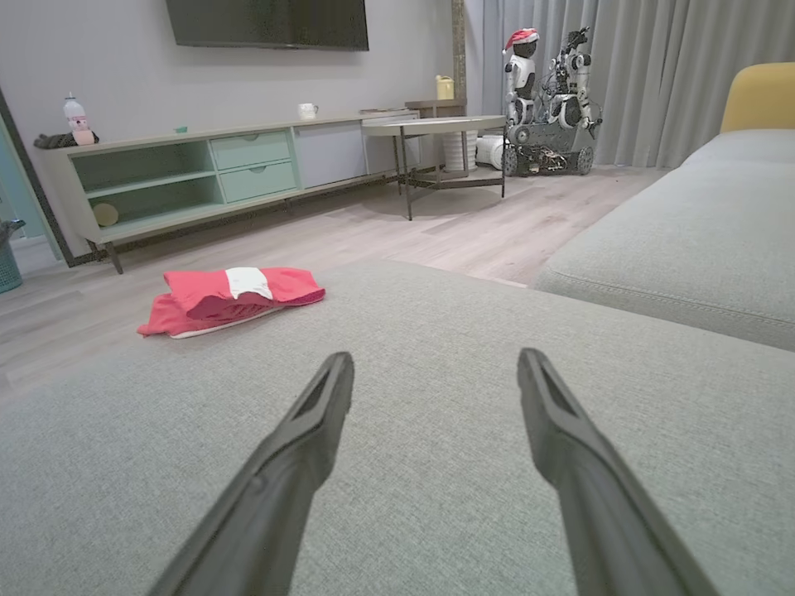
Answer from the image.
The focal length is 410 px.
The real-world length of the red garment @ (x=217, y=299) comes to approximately 18.3 centimetres.
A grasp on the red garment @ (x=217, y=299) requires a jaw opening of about 5.8 centimetres.
